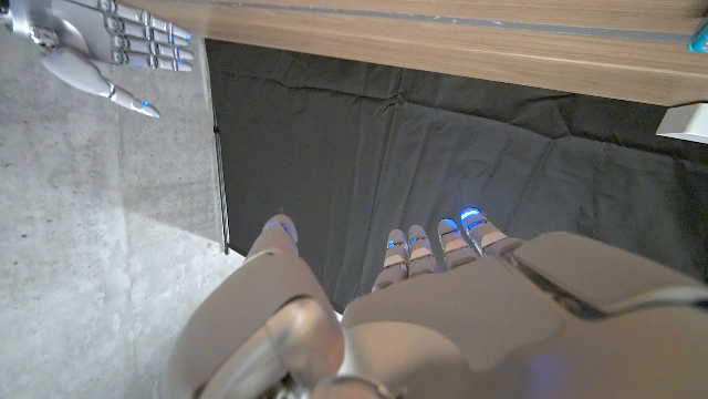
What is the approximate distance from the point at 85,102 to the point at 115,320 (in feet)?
2.346

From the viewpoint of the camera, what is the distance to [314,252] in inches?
39.41

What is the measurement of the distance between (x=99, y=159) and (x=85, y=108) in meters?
0.136

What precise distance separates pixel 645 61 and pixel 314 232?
88.3cm

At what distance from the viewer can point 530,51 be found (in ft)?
1.156

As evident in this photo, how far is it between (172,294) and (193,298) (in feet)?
0.427

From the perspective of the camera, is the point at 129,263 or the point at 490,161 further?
the point at 129,263

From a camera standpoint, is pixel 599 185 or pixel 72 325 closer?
pixel 599 185

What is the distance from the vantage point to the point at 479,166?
2.169ft

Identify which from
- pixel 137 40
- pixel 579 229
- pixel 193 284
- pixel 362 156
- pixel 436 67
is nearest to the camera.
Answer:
pixel 137 40

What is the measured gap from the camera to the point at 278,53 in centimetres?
82.2

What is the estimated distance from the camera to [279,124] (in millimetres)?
911

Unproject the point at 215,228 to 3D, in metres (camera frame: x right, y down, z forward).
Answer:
(-0.708, 0.079, 1.238)

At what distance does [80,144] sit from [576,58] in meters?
1.164

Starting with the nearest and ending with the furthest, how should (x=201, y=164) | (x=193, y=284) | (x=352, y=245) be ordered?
(x=352, y=245), (x=201, y=164), (x=193, y=284)

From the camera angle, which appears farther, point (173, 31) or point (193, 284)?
point (193, 284)

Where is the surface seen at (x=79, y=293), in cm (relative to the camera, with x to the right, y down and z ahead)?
(-90.3, 24.4, 80.2)

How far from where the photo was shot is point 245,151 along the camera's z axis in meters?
1.031

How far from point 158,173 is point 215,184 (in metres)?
0.250

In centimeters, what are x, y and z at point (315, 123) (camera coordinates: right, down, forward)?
(-13.5, -27.8, 84.0)

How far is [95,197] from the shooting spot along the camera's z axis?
775mm

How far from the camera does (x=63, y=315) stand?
2.560ft

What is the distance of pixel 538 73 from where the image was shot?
16.93 inches
